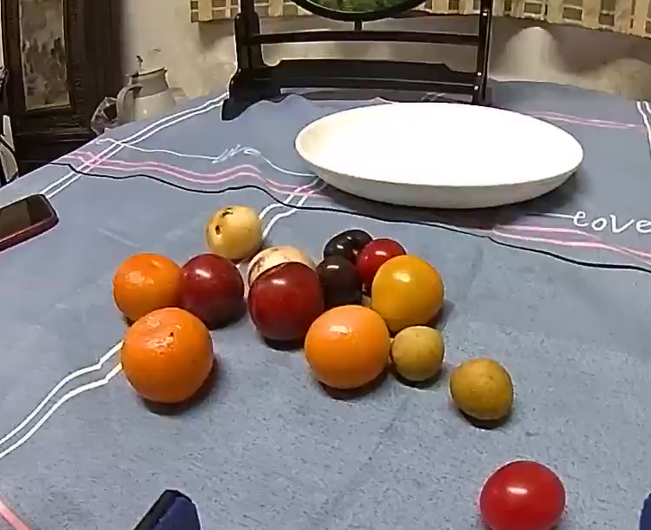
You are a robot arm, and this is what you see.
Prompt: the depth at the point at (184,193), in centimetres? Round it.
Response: 48 centimetres

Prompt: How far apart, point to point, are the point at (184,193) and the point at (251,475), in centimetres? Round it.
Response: 33 centimetres

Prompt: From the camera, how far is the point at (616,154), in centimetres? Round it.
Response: 49 centimetres

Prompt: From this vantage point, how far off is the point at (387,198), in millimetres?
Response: 386 millimetres

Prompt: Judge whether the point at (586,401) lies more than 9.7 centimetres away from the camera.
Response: yes

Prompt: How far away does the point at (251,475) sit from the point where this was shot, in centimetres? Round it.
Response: 20 centimetres

